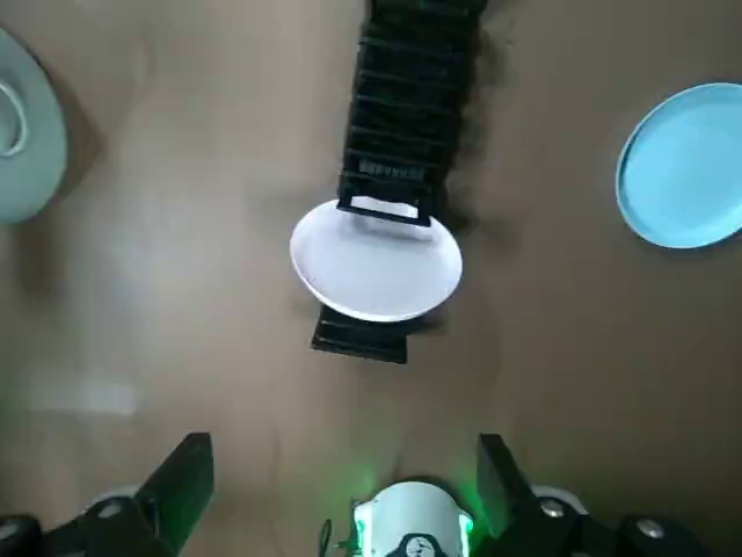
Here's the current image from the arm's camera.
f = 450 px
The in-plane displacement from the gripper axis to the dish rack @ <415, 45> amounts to 0.05 m right and 0.26 m up.
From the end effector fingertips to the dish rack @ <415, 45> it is 0.44 m.
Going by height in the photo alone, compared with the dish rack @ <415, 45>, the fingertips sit lower.
